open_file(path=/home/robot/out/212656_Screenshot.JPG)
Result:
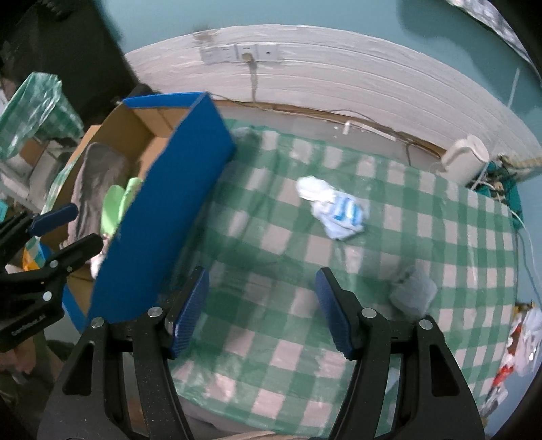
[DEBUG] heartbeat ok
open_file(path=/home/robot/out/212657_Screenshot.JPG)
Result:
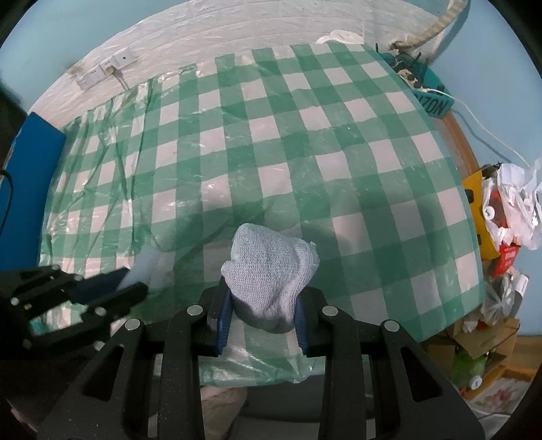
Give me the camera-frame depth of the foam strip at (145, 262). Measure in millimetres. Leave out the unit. 143
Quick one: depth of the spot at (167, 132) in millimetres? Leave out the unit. 232
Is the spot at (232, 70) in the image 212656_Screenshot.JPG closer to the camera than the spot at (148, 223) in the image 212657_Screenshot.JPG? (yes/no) no
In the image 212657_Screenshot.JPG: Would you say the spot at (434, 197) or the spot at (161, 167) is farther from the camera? spot at (161, 167)
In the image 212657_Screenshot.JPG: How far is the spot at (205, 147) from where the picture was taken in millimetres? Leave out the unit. 220
